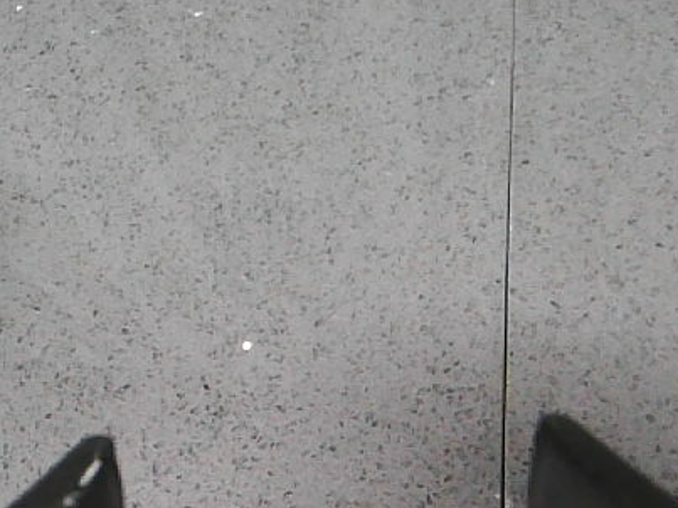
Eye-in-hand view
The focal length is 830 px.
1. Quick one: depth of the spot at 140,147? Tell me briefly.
The spot at 140,147 lies at roughly 38.8 cm from the camera.
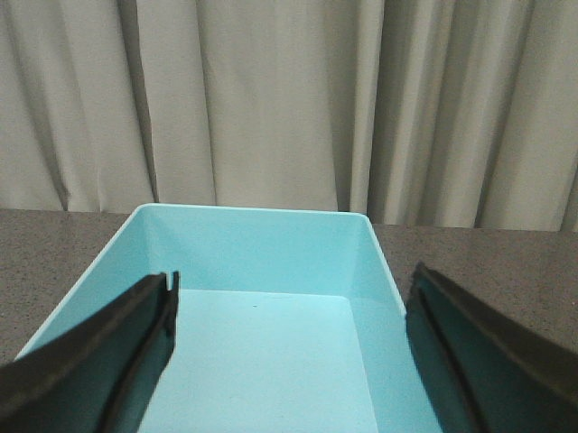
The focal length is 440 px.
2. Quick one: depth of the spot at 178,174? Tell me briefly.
The spot at 178,174 lies at roughly 65.2 cm from the camera.
